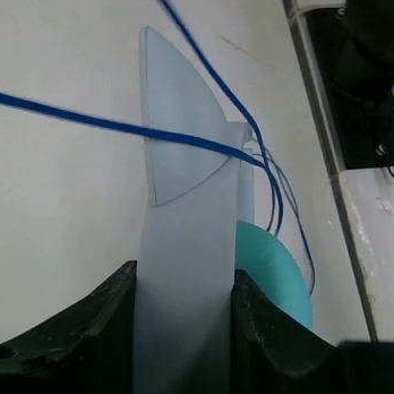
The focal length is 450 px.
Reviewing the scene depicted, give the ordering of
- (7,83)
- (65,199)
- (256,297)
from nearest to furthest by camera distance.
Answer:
(256,297) < (65,199) < (7,83)

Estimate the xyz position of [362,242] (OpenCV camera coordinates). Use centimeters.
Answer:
(15.6, 4.2, 41.3)

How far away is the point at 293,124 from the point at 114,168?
0.615 feet

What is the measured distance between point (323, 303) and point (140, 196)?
19.4 centimetres

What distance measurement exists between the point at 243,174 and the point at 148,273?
1.82 inches

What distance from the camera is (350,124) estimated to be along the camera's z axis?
1.494 ft

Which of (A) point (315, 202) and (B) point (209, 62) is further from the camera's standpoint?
(B) point (209, 62)

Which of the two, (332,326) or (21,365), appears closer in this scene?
(21,365)

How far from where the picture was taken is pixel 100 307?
104 millimetres

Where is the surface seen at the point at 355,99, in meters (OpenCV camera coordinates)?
(0.164, -0.100, 0.462)

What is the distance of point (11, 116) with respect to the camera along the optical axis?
0.440 meters

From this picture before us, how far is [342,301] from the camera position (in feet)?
1.290

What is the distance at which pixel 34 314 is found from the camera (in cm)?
36.8

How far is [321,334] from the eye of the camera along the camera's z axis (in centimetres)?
38.0

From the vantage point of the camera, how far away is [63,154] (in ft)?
1.405

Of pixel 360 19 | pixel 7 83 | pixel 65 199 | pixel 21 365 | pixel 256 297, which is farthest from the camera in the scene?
pixel 7 83

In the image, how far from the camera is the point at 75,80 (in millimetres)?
462

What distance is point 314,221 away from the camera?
1.386 feet

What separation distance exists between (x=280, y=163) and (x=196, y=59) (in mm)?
147

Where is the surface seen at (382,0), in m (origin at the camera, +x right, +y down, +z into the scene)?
(0.144, -0.152, 0.351)

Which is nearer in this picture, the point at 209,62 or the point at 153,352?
the point at 153,352

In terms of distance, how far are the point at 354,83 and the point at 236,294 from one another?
38.6cm

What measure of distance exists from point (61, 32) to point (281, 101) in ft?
0.801
